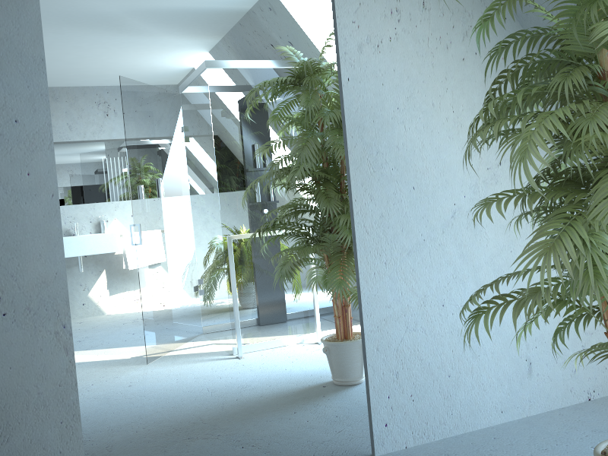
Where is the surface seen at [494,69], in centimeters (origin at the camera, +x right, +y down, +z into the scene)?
(85, -71, 296)

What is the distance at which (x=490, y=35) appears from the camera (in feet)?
9.70

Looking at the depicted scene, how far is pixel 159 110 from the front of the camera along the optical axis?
2.47 metres

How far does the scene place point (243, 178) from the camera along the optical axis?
2579 mm

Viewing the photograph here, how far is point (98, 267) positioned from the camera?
2398 mm

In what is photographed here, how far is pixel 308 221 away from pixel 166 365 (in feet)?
2.49

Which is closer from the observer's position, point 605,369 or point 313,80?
point 313,80

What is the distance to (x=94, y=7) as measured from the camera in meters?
2.38

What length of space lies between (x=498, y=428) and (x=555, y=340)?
1107 millimetres

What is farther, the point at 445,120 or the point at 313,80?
the point at 445,120

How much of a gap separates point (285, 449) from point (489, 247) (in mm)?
1224

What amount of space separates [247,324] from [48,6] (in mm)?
1335

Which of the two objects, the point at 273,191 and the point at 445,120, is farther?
the point at 445,120

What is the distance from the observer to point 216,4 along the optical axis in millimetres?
2534

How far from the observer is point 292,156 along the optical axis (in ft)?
8.68

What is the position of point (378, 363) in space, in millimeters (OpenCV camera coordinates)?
(305, 556, 2770)

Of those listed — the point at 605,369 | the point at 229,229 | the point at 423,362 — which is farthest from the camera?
the point at 605,369

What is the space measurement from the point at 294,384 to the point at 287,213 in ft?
2.19

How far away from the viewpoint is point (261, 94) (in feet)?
8.52

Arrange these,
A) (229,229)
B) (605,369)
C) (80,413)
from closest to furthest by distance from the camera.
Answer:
(80,413), (229,229), (605,369)

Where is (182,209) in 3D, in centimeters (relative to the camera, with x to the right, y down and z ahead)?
(-45, -7, 250)

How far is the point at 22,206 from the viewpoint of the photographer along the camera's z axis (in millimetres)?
2293

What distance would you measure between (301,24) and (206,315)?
1.19m
